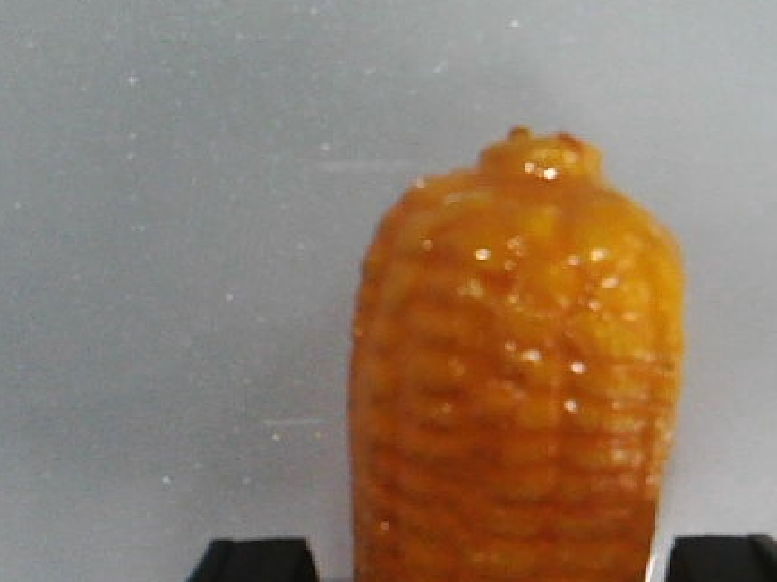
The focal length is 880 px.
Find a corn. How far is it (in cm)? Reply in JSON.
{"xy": [518, 330], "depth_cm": 9.7}
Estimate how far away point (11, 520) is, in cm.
14.3
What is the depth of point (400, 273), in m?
0.102
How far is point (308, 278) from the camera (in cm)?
13.9
